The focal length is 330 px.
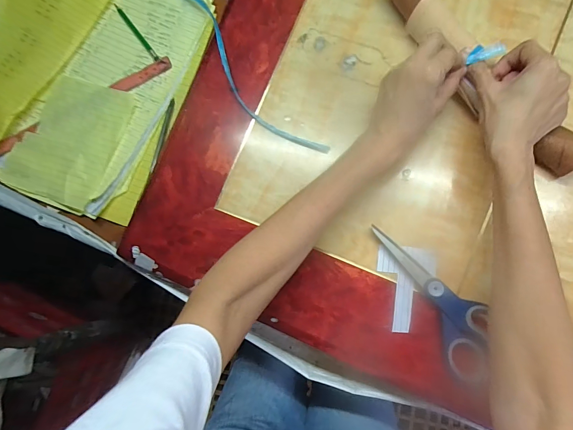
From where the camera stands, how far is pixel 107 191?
0.472m

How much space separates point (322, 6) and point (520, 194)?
0.330 m

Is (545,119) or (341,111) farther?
(341,111)

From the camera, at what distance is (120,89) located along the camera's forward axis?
0.515 meters

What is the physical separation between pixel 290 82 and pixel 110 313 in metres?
1.021

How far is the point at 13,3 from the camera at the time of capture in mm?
588

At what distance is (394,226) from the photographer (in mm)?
364

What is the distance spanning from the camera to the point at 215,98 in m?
0.441

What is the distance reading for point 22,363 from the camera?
2.045 feet

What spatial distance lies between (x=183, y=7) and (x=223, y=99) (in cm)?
20.2

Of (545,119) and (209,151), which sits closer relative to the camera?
(545,119)

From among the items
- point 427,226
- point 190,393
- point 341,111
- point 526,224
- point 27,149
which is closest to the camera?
point 190,393

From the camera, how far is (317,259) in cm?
37.9

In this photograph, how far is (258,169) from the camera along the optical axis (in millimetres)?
414

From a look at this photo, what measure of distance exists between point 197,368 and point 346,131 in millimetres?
301

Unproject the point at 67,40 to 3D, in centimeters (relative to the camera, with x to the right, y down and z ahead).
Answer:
(-33.3, -26.4, 55.5)

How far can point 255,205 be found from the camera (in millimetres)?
405

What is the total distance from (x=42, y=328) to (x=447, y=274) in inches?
49.35

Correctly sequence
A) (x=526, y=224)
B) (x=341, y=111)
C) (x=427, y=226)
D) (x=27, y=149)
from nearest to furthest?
(x=526, y=224)
(x=427, y=226)
(x=341, y=111)
(x=27, y=149)

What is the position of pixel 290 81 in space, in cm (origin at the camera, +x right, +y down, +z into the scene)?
(0.7, -16.6, 42.8)

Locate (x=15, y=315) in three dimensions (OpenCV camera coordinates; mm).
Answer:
(-826, 314, 1058)

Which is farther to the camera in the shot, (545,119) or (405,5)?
(405,5)

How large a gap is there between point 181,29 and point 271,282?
0.425 meters
